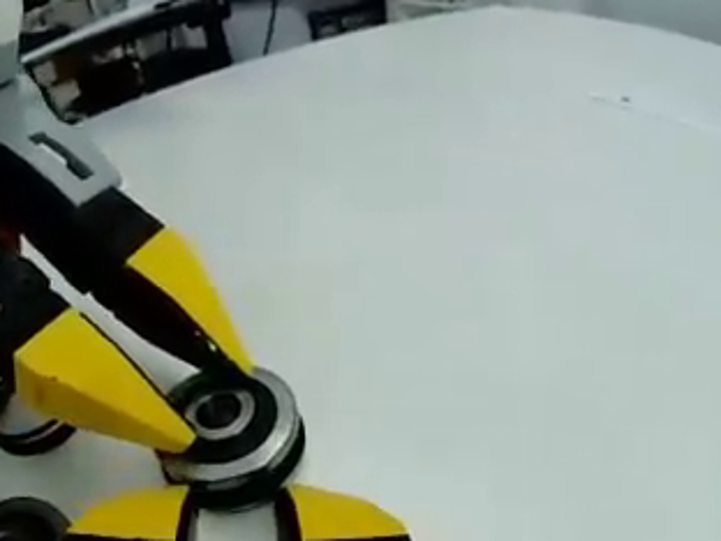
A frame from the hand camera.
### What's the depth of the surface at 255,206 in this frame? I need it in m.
0.265 metres from the camera.

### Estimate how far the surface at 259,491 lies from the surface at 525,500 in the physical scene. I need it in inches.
Somewhere around 2.8 inches.

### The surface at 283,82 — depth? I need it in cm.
50.7 centimetres from the camera.

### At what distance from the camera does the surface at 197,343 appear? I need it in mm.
I'd estimate 130 millimetres.

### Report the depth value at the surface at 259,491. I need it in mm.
It's about 118 millimetres away.

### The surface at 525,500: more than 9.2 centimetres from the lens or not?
yes

